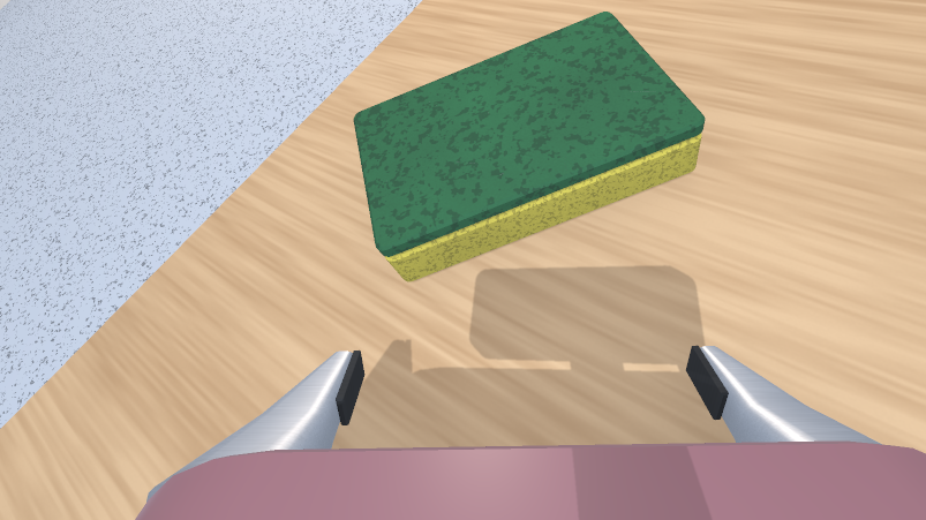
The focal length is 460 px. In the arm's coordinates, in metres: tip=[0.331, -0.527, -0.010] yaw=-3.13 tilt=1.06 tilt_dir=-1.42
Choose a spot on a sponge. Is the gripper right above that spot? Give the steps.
Sponge: at (521, 144)
Going straight down, the gripper lands at: (539, 383)
Offset right in the image ≈ 0.003 m
Offset up in the image ≈ 0.073 m
Image right, in the arm's axes = (cos(yaw), sin(yaw)) = (cos(-3.13), sin(-3.13)) = (-1.000, -0.012)
Image up, in the arm's axes = (-sin(yaw), cos(yaw)) = (0.012, -1.000)
Move = offset right × image right + offset up × image up = 0.003 × (-1.000, -0.012) + 0.073 × (0.012, -1.000) = (-0.002, -0.073) m
New position = tip + move = (0.331, -0.527) + (-0.002, -0.073) = (0.329, -0.600) m
Length of the move = √((-0.002)² + (-0.073)²) = 0.073 m
Lined up (within 0.02 m)? 0.073 ≥ 0.02, so no
